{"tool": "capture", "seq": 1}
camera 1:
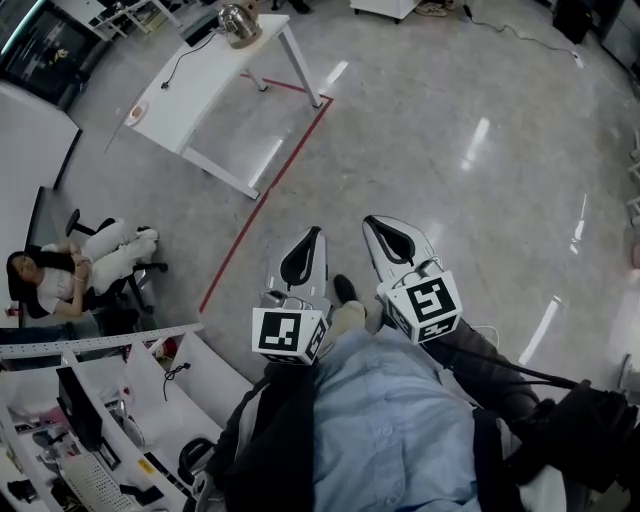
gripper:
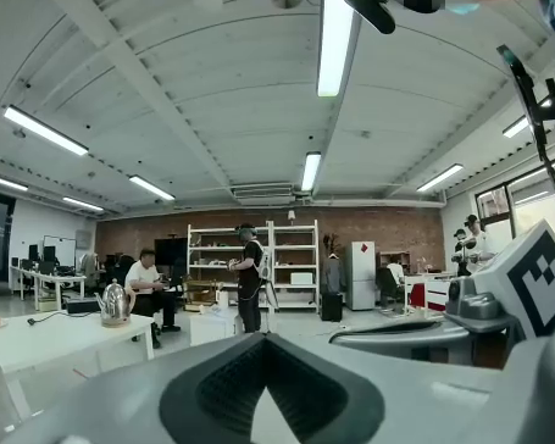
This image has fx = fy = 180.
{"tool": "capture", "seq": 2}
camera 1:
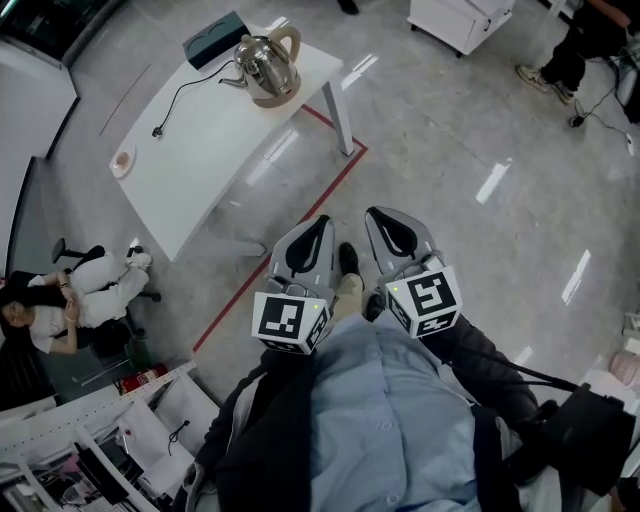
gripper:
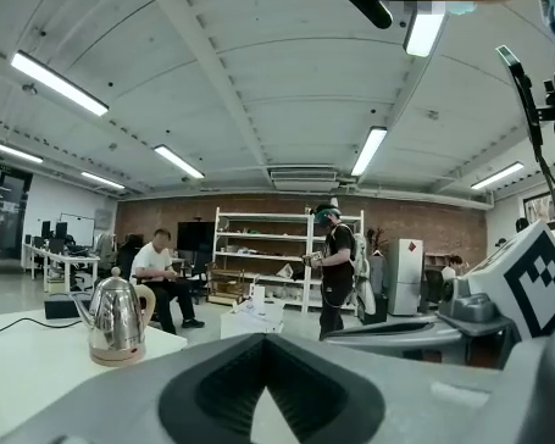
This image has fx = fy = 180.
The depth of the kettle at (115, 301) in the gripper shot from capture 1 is 0.65 m.
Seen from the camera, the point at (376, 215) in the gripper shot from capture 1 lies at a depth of 4.55 m.
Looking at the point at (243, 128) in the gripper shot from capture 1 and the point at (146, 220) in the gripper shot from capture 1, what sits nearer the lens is the point at (243, 128) in the gripper shot from capture 1.
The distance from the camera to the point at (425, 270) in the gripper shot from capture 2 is 3.06 m.
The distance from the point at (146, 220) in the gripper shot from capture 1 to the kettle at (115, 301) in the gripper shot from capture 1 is 5.04 m.
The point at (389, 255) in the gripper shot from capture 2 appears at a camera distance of 3.54 m.
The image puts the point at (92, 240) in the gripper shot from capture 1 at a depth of 4.11 m.
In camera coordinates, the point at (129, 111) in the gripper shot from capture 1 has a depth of 1.70 m.
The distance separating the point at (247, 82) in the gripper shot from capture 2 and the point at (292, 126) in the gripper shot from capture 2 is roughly 0.92 m.
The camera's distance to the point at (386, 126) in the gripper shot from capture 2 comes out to 2.14 m.
